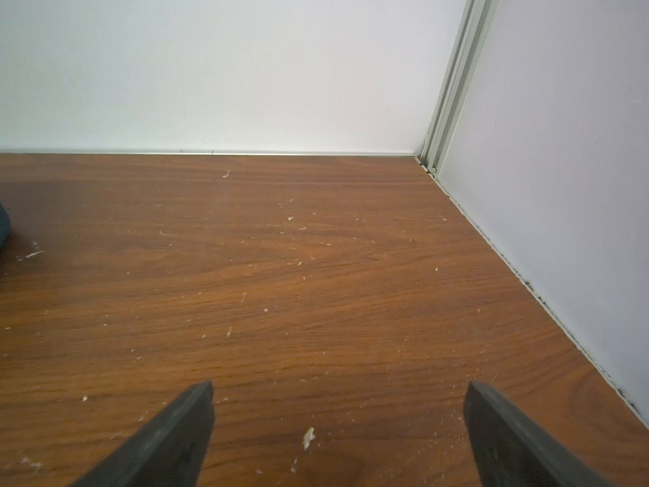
quick q: the point at (454, 117) under 1 m from the cam? Yes.
quick q: the point at (341, 205) under 0.49 m from the cam? Yes.
quick q: the point at (30, 369) under 0.14 m from the cam? No.
quick q: the point at (79, 119) under 0.3 m from the cam? No.
quick q: the point at (296, 189) under 0.84 m from the cam? Yes.
quick q: the point at (224, 114) under 0.7 m from the cam? Yes.
